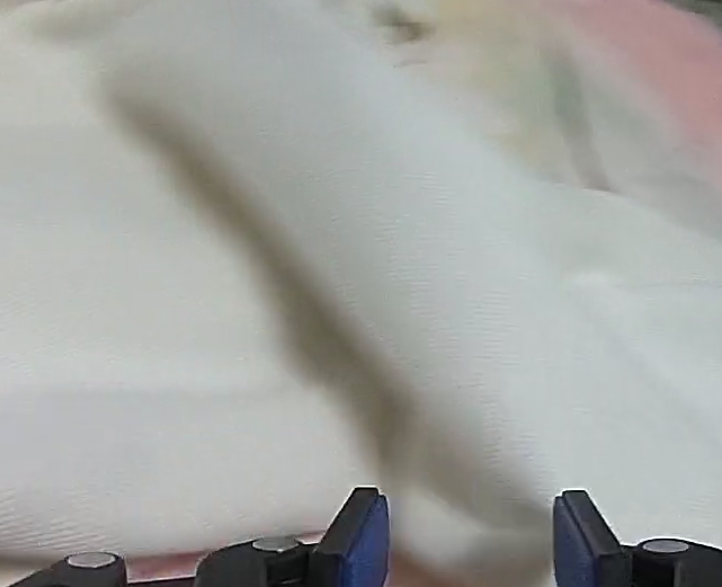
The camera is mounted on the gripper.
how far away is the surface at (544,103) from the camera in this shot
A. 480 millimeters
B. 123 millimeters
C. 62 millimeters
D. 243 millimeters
A.
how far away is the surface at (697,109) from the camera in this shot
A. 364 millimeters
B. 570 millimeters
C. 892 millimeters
B.
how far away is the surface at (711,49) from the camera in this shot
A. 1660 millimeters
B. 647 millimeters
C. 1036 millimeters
B.
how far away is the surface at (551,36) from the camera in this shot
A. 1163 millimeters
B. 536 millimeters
B.
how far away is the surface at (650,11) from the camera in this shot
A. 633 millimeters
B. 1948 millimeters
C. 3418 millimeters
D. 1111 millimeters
A.
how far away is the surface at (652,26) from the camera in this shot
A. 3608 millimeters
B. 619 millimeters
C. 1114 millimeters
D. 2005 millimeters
B.
